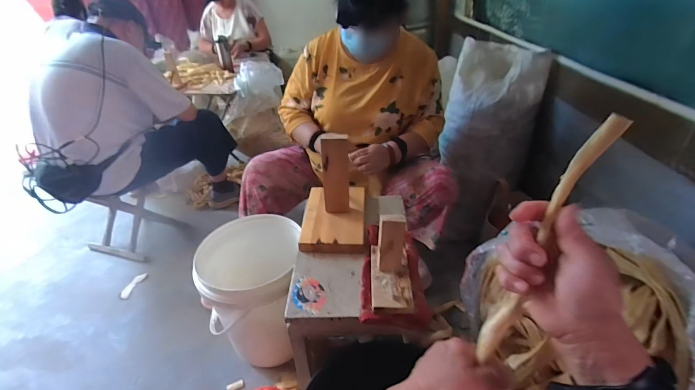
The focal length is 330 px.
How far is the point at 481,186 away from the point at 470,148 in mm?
128

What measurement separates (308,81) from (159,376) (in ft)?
3.128

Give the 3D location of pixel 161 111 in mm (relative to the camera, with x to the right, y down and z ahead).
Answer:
(-701, -313, 1226)

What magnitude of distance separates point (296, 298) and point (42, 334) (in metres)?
0.992

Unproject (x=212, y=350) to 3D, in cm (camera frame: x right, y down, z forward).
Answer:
(-39.2, 45.2, 94.3)

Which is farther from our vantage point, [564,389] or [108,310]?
[108,310]

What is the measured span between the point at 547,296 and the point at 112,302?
131.7 cm

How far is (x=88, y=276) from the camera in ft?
4.022

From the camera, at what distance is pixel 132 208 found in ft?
4.215

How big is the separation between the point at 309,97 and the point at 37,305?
1.167 metres

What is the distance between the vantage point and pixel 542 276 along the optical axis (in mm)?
284

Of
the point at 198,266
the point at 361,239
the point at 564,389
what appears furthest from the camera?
the point at 198,266

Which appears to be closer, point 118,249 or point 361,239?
point 361,239

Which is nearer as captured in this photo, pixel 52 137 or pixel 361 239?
pixel 361 239

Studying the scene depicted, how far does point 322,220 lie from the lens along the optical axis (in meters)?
0.733

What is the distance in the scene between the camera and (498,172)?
1.003 metres

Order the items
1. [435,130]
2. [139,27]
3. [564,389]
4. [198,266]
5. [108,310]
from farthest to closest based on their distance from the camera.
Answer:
[139,27], [108,310], [435,130], [198,266], [564,389]

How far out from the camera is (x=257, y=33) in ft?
7.172

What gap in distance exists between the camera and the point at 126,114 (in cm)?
115.8

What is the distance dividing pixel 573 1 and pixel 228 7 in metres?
1.960

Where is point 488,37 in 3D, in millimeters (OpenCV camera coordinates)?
(671, -754, 1550)

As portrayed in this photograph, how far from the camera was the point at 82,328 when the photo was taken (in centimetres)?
103.8

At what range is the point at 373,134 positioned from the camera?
0.964 meters
